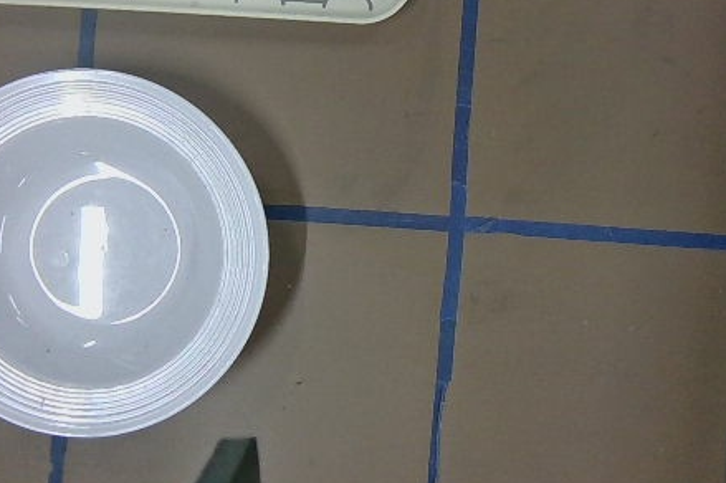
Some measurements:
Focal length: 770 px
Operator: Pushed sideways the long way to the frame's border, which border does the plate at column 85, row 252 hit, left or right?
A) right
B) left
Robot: A
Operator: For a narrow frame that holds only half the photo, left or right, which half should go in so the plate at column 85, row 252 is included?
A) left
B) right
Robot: A
